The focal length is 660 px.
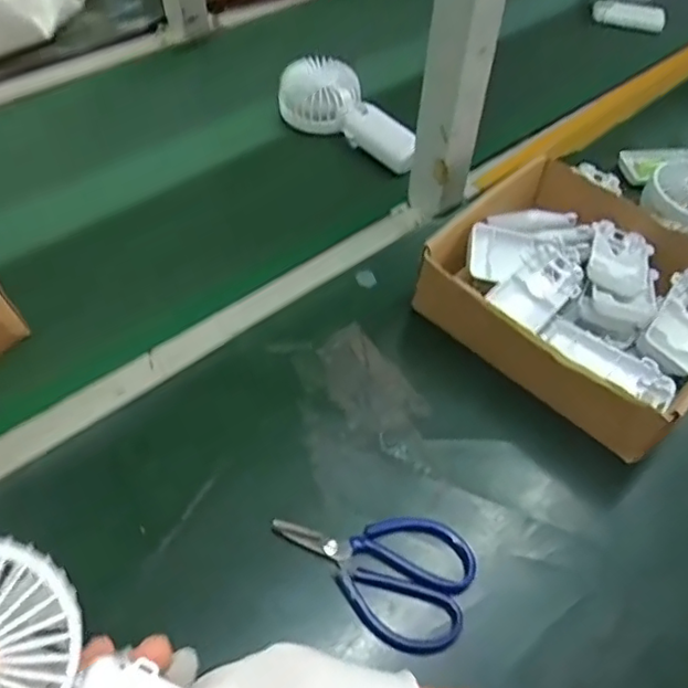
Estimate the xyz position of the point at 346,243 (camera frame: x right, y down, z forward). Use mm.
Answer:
(2, -97, 634)

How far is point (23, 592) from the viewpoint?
0.892 ft

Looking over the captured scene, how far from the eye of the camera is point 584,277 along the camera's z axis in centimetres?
49.9

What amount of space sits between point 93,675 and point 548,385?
33.6 centimetres

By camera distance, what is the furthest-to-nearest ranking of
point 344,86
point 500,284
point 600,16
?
point 600,16
point 344,86
point 500,284

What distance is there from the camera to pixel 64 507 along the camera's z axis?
41.7cm

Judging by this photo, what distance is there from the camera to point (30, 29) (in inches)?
29.78

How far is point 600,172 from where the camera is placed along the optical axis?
63.5 cm

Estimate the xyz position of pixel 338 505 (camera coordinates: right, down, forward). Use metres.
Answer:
(-0.004, 0.108, 0.437)

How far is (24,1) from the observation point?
78.4 cm

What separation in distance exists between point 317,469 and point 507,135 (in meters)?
0.860

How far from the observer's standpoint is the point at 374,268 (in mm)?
558

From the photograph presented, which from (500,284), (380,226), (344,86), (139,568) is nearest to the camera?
(139,568)

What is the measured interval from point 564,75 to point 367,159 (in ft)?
1.437

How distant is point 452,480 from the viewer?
0.449 m

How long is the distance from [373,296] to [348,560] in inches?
8.65

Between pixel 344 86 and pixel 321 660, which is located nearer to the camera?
pixel 321 660

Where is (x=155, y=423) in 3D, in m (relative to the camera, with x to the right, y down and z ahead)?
(-0.132, 0.056, 0.459)

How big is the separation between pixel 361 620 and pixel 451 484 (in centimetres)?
10.8

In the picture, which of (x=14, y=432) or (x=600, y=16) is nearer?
(x=14, y=432)

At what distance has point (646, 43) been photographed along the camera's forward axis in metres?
0.872

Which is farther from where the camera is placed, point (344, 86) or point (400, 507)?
point (344, 86)

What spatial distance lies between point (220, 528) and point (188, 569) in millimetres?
31
